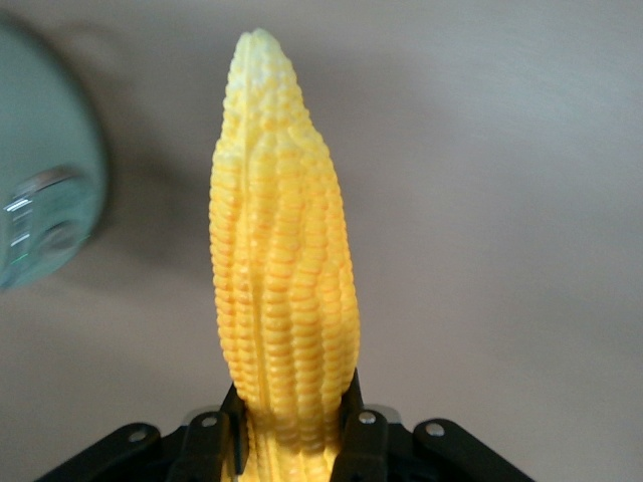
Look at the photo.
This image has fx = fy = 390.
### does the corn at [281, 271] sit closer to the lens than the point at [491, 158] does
yes

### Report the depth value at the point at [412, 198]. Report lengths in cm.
34.3 cm

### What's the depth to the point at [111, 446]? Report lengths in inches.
4.0 in

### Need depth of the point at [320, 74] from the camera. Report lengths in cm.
31.5 cm

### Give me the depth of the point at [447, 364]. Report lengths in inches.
16.0 in

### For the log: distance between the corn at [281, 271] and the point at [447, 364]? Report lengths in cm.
34.6 cm

